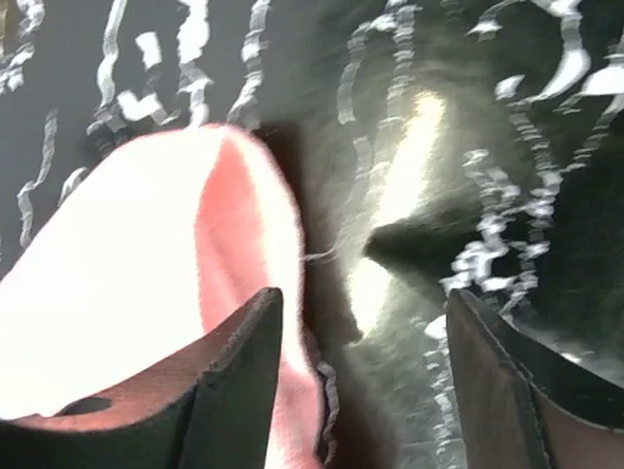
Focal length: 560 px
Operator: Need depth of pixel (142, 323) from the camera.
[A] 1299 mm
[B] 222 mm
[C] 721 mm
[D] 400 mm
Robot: [B] 222 mm
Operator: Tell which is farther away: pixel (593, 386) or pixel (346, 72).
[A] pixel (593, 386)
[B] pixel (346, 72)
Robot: [B] pixel (346, 72)
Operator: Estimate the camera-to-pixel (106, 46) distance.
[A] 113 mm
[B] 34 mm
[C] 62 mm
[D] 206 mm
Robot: [D] 206 mm
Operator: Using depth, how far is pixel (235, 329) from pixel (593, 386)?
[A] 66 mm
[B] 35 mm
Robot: [A] 66 mm
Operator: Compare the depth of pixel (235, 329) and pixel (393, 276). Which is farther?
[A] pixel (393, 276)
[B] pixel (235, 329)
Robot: [A] pixel (393, 276)
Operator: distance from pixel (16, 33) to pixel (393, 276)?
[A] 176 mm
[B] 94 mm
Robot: [A] 176 mm
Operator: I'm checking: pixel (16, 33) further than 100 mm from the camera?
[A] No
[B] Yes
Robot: [B] Yes
